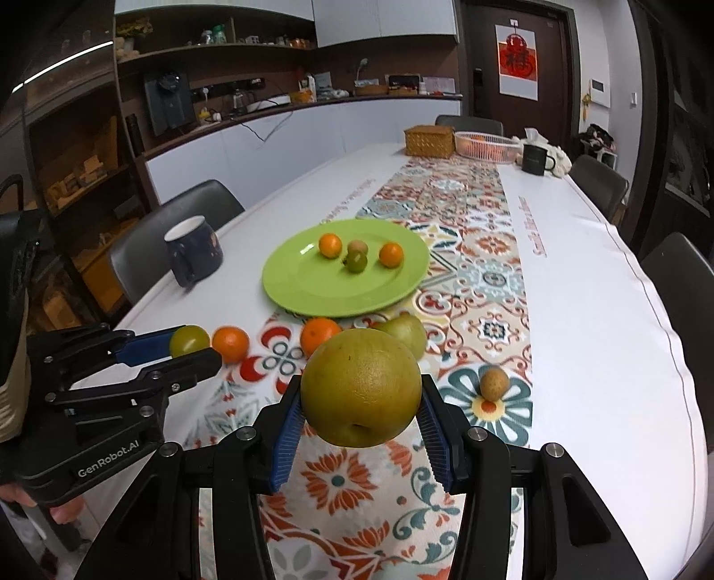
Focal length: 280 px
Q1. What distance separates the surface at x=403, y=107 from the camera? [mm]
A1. 1566 millimetres.

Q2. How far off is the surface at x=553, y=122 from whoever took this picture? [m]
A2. 1.47 metres.

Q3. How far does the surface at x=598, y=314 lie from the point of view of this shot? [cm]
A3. 26 centimetres.

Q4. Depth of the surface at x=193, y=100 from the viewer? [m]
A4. 0.99 metres.

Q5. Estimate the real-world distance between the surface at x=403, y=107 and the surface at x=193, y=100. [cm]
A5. 139 centimetres.

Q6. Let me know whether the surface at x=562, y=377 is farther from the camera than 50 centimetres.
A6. No.

